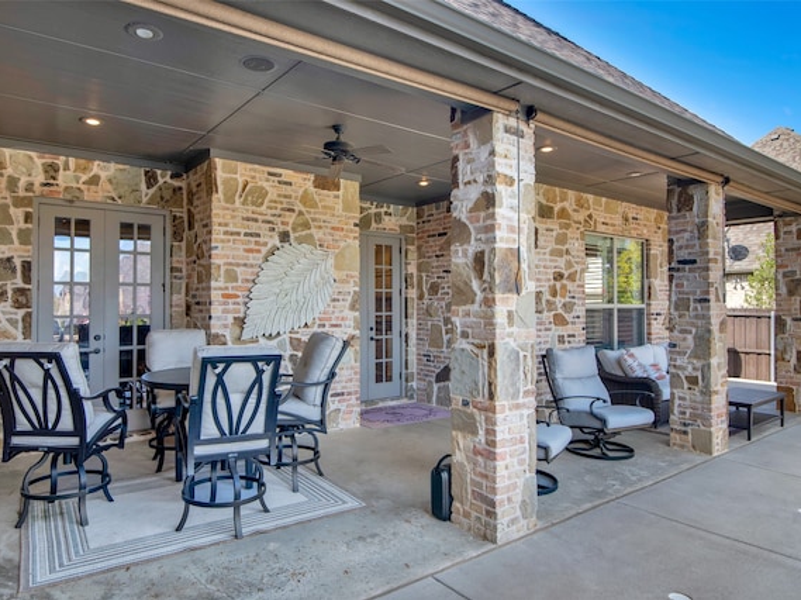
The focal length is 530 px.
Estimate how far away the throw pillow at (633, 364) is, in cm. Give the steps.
Edges: (623, 351), (647, 377)
True size ≈ 40.1 cm
Apparent size = √((647 - 623)² + (377 - 351)²) = 35 px
Distance from the camera = focal length × true size / apparent size = 530 × 40.1 / 35 = 607.2 cm
